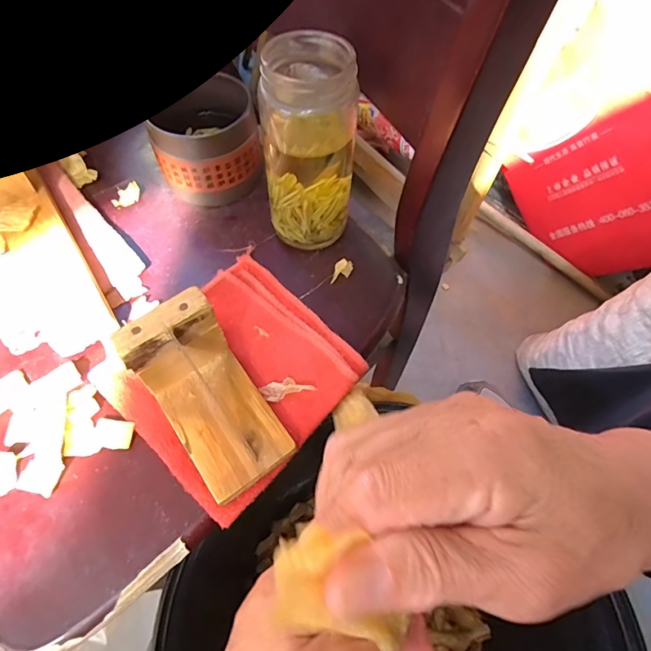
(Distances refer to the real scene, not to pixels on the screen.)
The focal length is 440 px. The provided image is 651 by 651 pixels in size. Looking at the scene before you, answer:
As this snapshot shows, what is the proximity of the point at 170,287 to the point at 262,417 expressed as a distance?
150mm

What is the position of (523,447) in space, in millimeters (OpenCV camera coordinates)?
(60, 37, 133)

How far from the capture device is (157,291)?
367 mm

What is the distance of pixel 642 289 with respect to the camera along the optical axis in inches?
24.12

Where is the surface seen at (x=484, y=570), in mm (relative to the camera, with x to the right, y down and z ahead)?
(46, 71, 126)

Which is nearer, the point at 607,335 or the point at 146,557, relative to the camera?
the point at 146,557

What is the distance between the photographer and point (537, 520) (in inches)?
5.18

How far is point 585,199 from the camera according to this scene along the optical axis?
0.801 m

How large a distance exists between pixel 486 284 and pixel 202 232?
69.0 centimetres

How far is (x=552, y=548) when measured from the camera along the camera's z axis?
0.427 ft

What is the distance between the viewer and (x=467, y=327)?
87.0 cm

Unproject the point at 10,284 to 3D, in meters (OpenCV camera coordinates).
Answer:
(-0.259, -0.034, 0.357)

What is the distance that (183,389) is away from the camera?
0.302 meters

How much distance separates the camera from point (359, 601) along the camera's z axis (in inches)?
4.55

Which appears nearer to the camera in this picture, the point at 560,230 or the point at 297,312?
the point at 297,312

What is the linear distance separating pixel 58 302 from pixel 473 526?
345 mm

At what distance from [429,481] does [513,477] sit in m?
0.025

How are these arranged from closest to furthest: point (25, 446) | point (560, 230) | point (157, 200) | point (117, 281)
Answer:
point (25, 446)
point (117, 281)
point (157, 200)
point (560, 230)

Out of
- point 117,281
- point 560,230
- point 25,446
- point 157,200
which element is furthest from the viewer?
point 560,230

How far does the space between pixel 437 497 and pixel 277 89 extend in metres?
0.254

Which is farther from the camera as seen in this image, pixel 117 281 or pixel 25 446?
pixel 117 281

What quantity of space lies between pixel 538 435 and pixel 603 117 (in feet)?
2.540

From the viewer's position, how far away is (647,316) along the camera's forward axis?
1.892 ft
